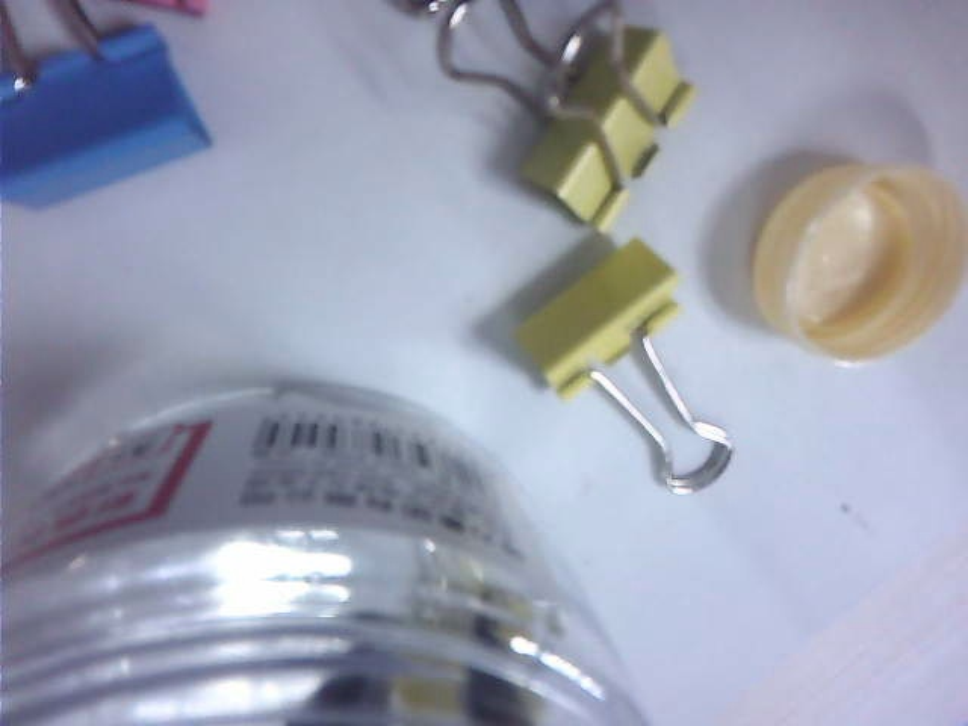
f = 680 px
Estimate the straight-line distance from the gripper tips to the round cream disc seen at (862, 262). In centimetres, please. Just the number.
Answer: 9.5
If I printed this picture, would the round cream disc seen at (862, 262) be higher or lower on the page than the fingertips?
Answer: higher
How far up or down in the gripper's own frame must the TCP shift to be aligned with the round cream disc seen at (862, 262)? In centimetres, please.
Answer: up by 3.7
